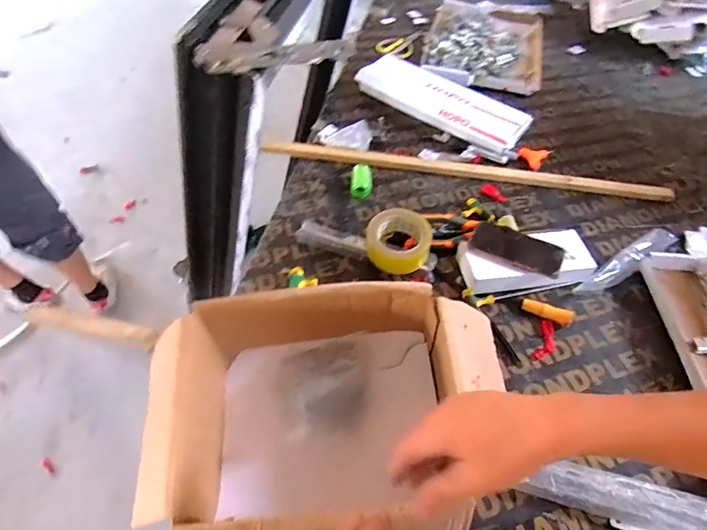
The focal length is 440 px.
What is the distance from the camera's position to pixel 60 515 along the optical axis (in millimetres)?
1291

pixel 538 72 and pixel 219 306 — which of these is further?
pixel 538 72

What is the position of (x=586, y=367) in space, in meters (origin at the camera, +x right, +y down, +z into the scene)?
(0.367, 0.162, 0.660)

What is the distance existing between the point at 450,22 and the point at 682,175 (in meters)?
0.809

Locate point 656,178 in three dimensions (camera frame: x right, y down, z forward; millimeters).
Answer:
(665, -190, 906)

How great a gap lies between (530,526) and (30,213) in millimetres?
1555

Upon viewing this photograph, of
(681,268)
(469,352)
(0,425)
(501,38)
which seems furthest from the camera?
(0,425)

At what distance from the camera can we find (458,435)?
0.310 meters

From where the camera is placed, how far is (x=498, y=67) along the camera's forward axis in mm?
1186

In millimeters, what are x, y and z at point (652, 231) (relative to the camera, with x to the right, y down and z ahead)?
(595, -67, 820)

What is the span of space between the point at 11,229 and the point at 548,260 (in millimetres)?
1505

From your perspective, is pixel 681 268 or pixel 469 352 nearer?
pixel 469 352

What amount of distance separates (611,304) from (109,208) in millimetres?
2050

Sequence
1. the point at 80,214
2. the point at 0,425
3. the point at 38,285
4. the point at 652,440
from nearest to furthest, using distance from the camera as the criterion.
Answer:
the point at 652,440 < the point at 0,425 < the point at 38,285 < the point at 80,214

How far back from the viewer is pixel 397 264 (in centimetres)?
75.4

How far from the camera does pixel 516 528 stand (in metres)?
0.536

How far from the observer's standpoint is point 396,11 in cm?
140.9

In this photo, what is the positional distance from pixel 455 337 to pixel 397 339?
0.439 feet

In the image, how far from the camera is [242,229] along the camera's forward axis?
600mm

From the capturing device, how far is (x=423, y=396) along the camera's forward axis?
60.4 centimetres

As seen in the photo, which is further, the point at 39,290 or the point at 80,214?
the point at 80,214

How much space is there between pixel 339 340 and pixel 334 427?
114 mm

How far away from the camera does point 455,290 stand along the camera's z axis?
0.758m
